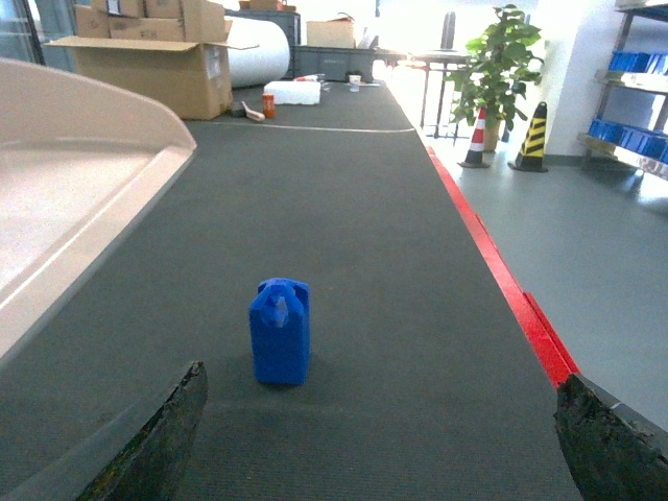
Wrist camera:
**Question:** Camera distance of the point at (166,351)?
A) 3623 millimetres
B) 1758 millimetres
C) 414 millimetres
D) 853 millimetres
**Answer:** C

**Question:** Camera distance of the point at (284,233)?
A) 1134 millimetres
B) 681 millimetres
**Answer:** B

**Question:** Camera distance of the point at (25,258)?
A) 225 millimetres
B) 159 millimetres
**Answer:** A

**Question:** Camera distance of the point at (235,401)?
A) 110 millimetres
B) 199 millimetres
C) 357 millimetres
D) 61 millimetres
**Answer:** C

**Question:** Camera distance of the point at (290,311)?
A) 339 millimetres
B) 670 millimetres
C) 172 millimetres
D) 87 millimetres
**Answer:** A

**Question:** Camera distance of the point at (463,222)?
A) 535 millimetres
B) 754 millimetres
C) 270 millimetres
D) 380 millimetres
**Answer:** B

